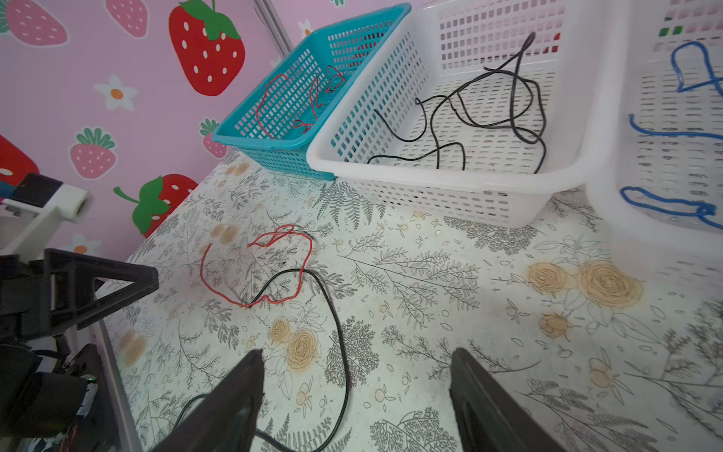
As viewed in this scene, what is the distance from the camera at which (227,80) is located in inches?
26.16

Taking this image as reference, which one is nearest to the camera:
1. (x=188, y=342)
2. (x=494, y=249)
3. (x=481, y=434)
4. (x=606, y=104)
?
(x=481, y=434)

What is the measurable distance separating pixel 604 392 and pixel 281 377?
0.889 feet

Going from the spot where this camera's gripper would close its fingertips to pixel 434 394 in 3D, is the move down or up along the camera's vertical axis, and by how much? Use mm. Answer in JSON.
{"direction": "down", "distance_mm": 85}

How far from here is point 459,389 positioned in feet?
0.283

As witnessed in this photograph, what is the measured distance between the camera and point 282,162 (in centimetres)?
42.8

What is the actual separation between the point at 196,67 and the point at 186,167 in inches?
8.90

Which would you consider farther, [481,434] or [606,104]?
[606,104]

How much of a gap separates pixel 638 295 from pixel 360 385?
235 millimetres

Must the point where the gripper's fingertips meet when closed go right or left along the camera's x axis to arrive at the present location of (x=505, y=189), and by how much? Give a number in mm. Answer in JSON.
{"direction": "right", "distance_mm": 100}

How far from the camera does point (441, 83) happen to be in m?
0.445

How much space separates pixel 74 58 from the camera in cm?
46.5

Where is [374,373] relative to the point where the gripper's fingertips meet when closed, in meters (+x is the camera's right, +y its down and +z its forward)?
(0.017, 0.084, 0.142)

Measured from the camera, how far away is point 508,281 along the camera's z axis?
9.28 inches

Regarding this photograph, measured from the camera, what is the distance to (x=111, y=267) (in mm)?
243

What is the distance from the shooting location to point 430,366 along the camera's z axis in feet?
0.727

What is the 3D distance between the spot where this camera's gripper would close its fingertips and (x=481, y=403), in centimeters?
4.3

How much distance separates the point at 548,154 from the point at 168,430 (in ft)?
1.676

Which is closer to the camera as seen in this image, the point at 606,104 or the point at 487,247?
the point at 606,104

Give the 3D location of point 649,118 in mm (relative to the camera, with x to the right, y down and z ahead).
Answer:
(307, -99, 265)

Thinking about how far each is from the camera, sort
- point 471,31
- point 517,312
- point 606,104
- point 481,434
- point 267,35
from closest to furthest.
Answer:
point 481,434, point 606,104, point 517,312, point 471,31, point 267,35

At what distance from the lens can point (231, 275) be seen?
1.271 feet

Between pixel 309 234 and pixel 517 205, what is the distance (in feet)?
0.860

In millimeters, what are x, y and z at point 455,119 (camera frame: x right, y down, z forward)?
(146, -140, 378)

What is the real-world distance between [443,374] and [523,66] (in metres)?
0.414

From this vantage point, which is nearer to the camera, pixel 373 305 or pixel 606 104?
pixel 606 104

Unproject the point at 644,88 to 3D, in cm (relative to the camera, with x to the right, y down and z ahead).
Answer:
(32.6, -13.9, 28.7)
